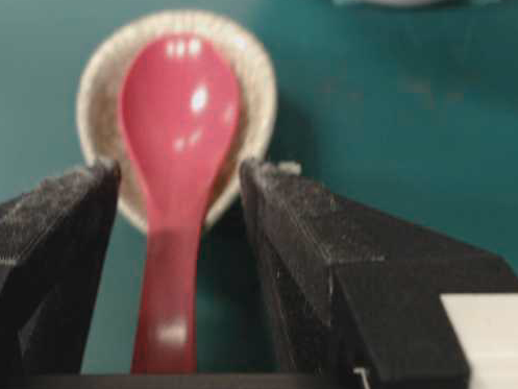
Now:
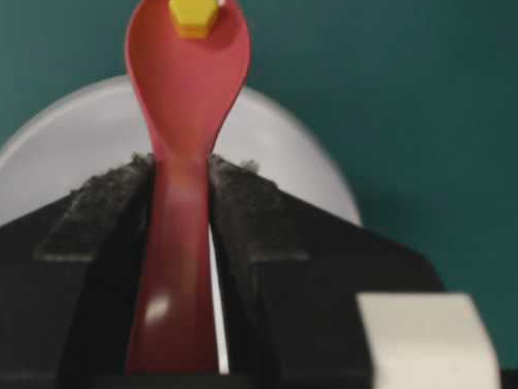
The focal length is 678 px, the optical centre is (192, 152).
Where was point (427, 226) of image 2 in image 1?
out of view
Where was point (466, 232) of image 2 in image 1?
out of view
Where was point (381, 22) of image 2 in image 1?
out of view
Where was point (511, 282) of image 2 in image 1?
out of view
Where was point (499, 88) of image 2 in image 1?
out of view
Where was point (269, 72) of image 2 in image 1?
out of view
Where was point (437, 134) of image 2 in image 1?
out of view
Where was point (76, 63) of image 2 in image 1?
out of view
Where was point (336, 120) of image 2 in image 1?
out of view
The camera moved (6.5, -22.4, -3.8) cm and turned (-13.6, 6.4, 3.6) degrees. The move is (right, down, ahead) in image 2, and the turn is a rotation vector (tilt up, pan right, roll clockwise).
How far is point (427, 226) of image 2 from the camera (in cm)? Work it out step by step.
Match in image 1: out of view, so can't triangulate
Estimated depth ≈ 32.5 cm
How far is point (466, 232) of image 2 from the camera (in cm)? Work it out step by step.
Match in image 1: out of view, so can't triangulate
Estimated depth ≈ 32.4 cm
